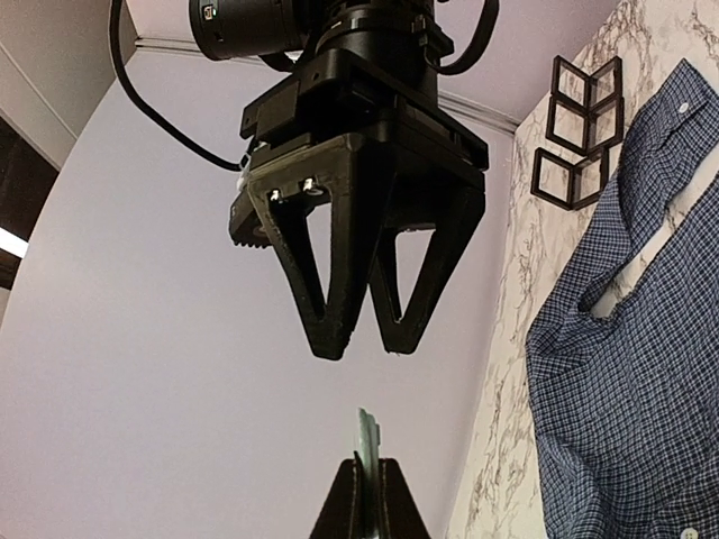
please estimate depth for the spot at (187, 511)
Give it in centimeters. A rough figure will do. About 52 centimeters
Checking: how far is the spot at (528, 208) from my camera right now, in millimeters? About 610 millimeters
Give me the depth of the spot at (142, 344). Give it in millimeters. About 578 millimeters
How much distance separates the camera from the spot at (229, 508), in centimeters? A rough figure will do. About 53 centimeters
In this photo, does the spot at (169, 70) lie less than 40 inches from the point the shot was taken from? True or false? True
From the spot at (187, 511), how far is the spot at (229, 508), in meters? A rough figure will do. About 0.08 meters
